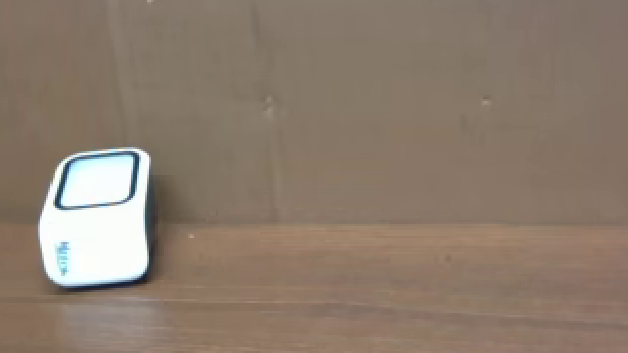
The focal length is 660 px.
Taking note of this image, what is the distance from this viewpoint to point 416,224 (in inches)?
24.54

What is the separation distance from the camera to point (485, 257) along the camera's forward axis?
0.556 metres

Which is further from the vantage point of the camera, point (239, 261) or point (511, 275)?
point (239, 261)

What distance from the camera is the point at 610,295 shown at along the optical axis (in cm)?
48.6

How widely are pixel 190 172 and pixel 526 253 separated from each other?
12.69 inches

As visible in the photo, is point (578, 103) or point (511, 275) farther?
point (578, 103)

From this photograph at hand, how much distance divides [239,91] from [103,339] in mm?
265

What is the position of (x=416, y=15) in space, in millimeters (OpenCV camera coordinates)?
(83, -132, 569)

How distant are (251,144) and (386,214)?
0.477 ft

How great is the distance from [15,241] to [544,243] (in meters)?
0.512

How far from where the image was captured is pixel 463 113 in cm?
58.8

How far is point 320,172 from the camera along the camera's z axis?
2.067 ft

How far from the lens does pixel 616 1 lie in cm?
54.0

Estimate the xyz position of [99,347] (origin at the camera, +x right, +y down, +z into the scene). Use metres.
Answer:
(-0.156, 0.125, 0.455)

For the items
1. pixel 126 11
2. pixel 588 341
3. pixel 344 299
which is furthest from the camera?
pixel 126 11

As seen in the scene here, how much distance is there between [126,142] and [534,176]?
0.388 meters

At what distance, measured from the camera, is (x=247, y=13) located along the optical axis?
59.3cm

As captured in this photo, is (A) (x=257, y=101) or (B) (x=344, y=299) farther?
(A) (x=257, y=101)

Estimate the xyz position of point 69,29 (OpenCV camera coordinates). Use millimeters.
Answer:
(-236, -141, 628)

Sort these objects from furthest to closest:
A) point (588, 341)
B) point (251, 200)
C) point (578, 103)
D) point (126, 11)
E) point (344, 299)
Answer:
point (251, 200) → point (126, 11) → point (578, 103) → point (344, 299) → point (588, 341)

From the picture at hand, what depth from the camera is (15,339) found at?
46.9cm

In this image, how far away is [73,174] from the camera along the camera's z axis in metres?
0.579

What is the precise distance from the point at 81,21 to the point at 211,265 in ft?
0.871
